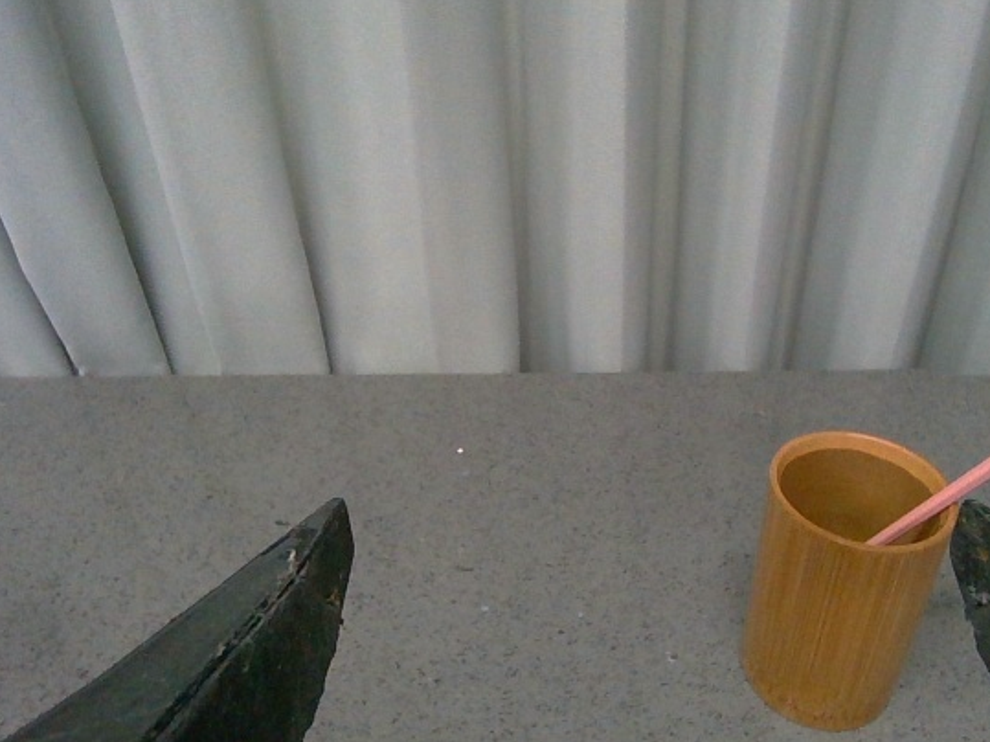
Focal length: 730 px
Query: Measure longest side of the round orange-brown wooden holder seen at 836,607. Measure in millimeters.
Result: 148 millimeters
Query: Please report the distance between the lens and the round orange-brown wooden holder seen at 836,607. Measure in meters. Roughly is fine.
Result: 0.33 meters
